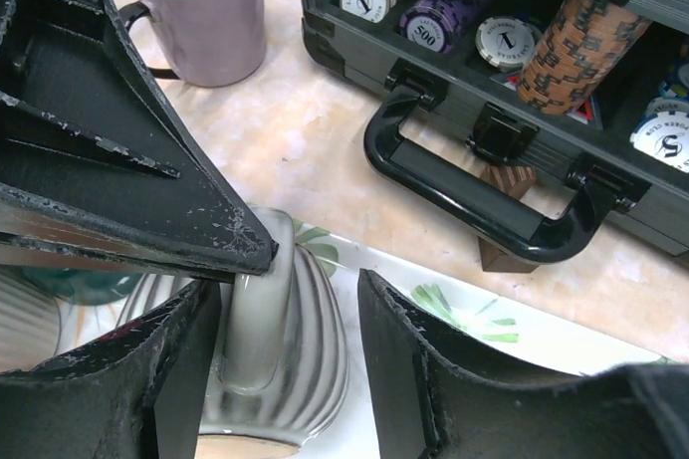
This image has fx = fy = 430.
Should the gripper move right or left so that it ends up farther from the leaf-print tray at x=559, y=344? left
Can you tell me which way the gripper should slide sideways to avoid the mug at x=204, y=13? right
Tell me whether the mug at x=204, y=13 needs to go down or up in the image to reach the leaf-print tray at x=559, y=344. down
